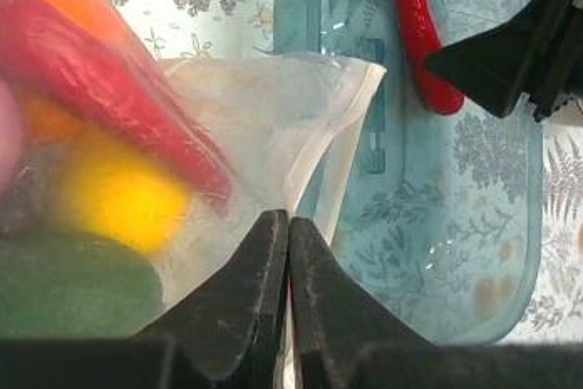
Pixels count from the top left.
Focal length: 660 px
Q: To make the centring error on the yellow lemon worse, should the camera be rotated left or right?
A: Right
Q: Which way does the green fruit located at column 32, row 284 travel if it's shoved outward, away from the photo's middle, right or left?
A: Left
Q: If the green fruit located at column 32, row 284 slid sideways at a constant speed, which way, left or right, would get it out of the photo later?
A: Right
